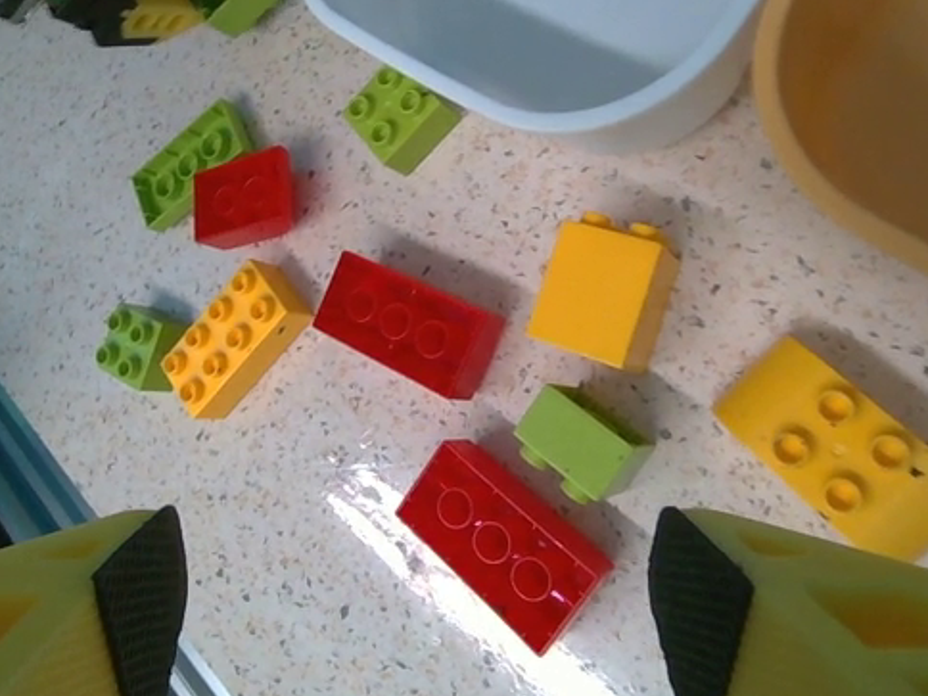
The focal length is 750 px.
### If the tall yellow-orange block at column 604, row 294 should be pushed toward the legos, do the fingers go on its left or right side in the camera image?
right

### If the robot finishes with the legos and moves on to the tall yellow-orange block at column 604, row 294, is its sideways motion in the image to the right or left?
right

